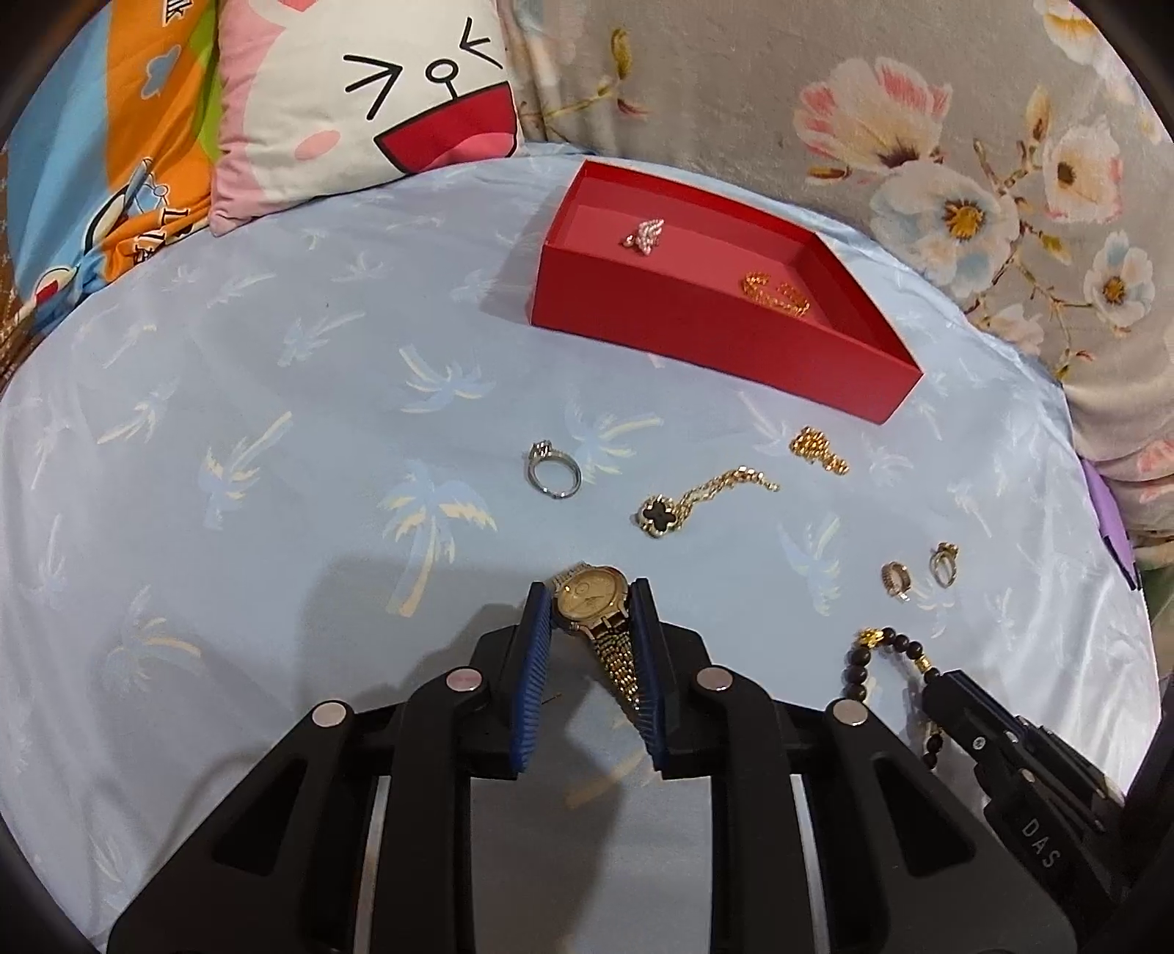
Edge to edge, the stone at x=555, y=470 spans 2.5 cm.
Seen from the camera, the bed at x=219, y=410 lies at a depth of 15.5 cm.
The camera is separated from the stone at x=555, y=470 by 17.6 cm.
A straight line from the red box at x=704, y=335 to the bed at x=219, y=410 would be 24.5 cm long.
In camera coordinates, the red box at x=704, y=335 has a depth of 22.7 cm.
